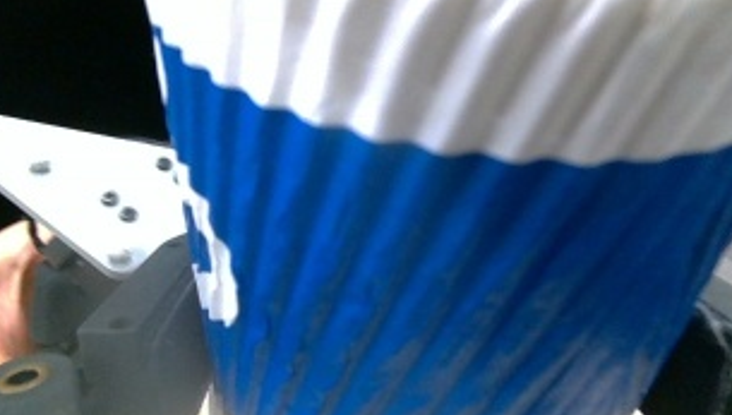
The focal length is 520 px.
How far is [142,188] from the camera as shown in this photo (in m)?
0.161

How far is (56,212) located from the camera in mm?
145

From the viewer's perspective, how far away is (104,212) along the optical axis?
0.151 m

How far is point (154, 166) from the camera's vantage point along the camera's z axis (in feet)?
0.549

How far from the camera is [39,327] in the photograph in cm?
17.1

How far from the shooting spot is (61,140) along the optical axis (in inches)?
6.24

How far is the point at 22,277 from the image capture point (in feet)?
0.610

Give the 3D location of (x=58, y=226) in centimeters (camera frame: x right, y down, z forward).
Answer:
(-8.5, 0.5, 14.3)

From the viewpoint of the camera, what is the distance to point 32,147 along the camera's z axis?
6.02 inches

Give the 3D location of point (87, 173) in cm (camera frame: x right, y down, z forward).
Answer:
(-8.4, -1.0, 15.6)

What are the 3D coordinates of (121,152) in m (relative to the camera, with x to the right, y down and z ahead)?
(-0.078, -0.017, 0.165)

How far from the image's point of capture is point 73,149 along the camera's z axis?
158 millimetres

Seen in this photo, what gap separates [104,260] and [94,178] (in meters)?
0.028
